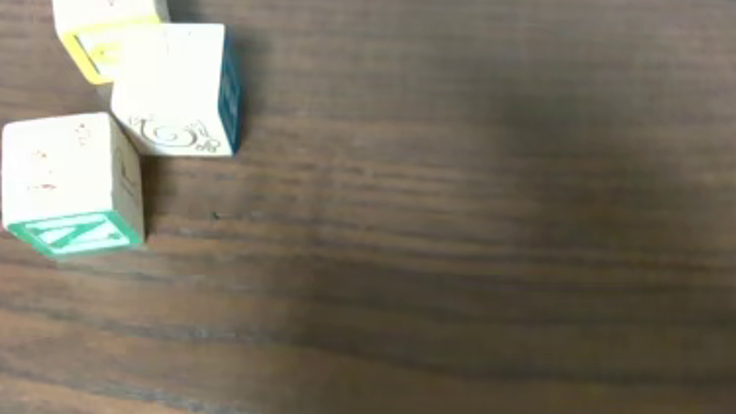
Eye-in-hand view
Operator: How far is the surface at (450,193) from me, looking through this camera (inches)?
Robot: roughly 8.1 inches
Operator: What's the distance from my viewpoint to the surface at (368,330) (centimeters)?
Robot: roughly 18.9 centimeters
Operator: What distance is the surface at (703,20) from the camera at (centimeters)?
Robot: roughly 23.6 centimeters
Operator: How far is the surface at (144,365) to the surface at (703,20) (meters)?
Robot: roughly 0.227 meters
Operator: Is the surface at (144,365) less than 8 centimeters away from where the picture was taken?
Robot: no
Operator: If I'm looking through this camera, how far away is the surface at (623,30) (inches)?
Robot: roughly 9.2 inches
